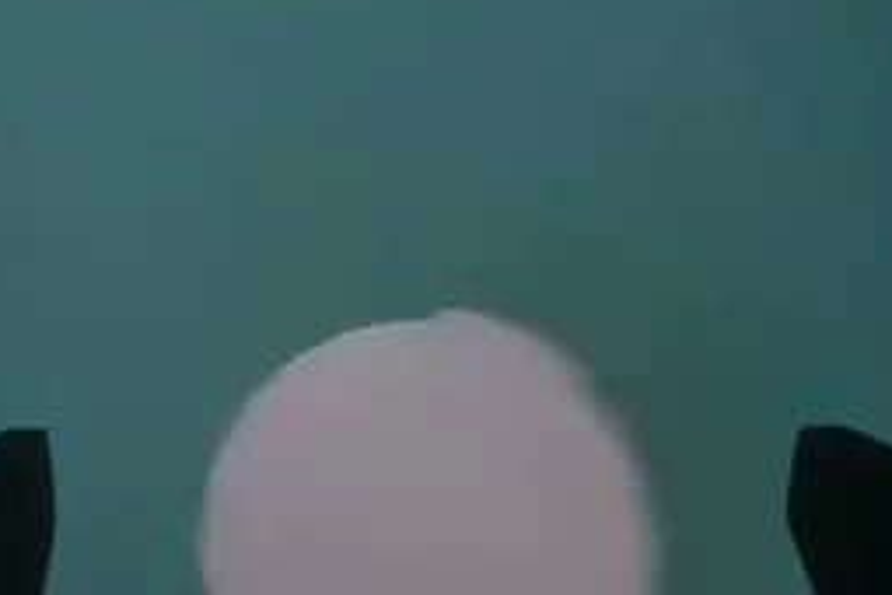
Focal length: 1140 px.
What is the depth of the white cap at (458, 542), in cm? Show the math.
Real size ≈ 4.3 cm
Endpoints: (201, 542), (655, 542)
Size in pixels = 655 − 201 = 454 px
Distance from the camera = focal length × real size / size in pixels = 1140 × 4.3 / 454 = 10.8 cm
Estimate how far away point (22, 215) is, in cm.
17.7
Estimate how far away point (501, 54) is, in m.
0.17
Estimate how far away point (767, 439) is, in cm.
16.3
